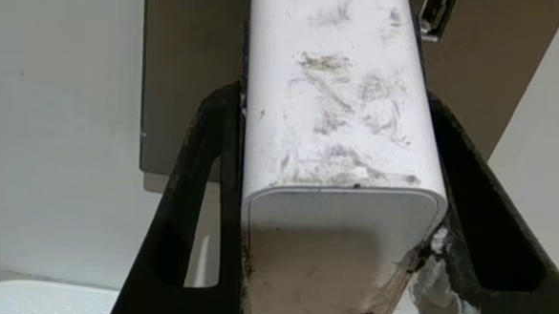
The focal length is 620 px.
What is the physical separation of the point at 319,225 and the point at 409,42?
3.5cm

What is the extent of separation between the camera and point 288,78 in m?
0.100

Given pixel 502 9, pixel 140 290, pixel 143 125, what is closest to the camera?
pixel 140 290

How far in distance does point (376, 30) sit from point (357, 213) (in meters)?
0.033

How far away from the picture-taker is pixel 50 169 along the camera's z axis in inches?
6.84

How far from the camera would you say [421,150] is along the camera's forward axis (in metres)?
0.094

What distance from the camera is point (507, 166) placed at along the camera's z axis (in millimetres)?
165

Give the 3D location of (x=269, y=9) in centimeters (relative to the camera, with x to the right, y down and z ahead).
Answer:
(-0.2, -2.6, 10.8)

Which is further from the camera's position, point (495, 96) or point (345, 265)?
point (495, 96)

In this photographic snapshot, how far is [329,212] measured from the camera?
9.4cm

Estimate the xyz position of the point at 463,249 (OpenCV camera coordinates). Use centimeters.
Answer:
(2.6, 1.3, 8.9)

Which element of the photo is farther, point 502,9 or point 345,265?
point 502,9

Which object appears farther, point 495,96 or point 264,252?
point 495,96

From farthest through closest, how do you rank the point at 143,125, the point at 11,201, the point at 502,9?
the point at 11,201 → the point at 143,125 → the point at 502,9

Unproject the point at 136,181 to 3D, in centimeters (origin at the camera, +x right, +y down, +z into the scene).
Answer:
(-4.0, 0.7, 17.6)

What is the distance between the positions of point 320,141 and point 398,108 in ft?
0.047

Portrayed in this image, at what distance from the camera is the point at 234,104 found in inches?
4.62

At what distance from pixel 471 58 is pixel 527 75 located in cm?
1.4

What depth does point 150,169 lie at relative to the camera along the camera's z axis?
16.2 cm

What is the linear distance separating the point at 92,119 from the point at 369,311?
8.9 centimetres

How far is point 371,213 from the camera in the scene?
0.095 m

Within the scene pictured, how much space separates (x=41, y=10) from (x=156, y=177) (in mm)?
57

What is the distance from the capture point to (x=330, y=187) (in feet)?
0.298
